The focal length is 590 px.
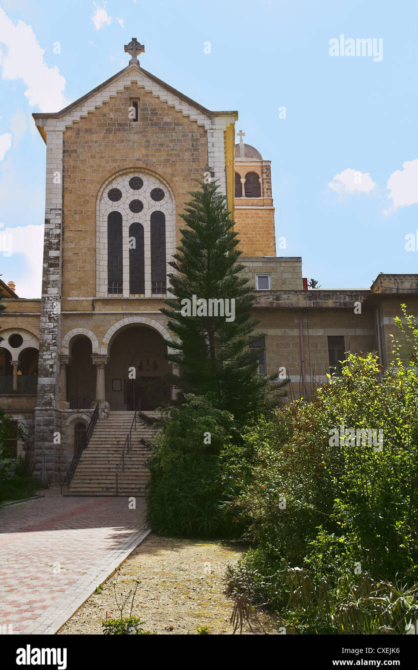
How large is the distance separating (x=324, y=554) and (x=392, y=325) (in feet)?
57.3

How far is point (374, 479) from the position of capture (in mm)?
5831

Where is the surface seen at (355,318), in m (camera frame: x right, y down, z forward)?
(5.81, -0.64, 23.29)

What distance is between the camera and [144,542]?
9.72 meters

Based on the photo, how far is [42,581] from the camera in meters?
6.97

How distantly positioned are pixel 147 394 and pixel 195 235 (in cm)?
687

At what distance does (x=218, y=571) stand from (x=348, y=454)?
2.63 metres

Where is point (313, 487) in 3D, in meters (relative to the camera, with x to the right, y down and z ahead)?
(1.27, 1.86, 7.14)

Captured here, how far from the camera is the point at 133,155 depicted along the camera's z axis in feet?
87.1

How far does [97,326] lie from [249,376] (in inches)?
420

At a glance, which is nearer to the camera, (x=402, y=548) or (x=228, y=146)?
(x=402, y=548)

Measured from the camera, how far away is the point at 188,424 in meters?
12.5

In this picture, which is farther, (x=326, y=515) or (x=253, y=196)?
(x=253, y=196)

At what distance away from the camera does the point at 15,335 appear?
26095 millimetres

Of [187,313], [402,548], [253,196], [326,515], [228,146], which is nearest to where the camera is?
[402,548]

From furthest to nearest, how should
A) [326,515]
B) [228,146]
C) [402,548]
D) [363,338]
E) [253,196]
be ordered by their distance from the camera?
1. [253,196]
2. [228,146]
3. [363,338]
4. [326,515]
5. [402,548]

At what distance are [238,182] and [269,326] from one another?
87.6ft

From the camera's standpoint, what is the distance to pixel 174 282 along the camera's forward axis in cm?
1844

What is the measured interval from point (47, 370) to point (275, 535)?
18357 millimetres

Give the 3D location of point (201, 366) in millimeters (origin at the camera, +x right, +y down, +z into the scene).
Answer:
(-201, 859, 16208)

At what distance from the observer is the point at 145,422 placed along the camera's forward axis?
18.0m

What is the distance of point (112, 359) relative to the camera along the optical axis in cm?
2781

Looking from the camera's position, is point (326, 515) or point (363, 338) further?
point (363, 338)
